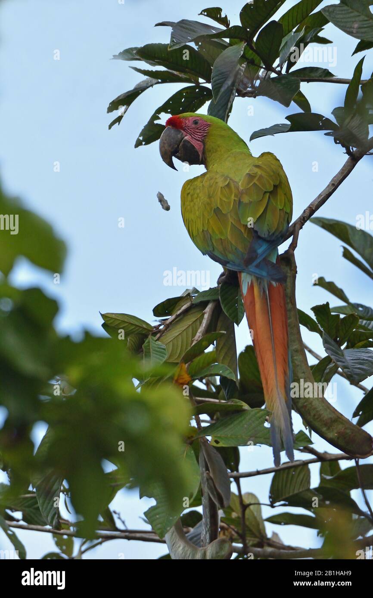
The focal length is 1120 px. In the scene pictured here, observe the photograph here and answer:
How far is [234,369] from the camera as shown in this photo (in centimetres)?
391

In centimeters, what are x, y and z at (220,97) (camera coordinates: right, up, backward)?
(12, 72, -400)

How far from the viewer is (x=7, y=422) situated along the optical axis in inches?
26.6

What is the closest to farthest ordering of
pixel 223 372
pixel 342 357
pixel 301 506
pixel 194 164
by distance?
pixel 223 372 < pixel 342 357 < pixel 301 506 < pixel 194 164

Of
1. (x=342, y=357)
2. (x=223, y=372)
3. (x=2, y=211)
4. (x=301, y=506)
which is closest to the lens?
(x=2, y=211)

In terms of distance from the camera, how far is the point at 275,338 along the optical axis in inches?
151

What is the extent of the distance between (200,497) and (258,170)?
1.41 meters

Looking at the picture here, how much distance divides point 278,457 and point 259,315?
968mm

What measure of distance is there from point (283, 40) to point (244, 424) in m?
1.95

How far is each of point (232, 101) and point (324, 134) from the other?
0.37m

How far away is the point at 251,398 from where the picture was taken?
14.7ft

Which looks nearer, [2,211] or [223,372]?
[2,211]

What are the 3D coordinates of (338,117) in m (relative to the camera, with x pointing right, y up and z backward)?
(0.56, 0.66, -4.08)

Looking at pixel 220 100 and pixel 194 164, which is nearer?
pixel 220 100

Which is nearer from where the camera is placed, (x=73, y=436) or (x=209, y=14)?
(x=73, y=436)

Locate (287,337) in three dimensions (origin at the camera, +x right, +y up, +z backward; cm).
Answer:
(35, -13, -387)

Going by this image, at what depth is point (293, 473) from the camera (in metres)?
4.71

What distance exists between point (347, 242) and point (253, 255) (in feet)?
5.30

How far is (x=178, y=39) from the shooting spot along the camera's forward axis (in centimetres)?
395

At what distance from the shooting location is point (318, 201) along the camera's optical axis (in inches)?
163

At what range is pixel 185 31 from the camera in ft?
13.4

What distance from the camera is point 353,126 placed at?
3955 mm

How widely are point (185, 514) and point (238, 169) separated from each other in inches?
61.7
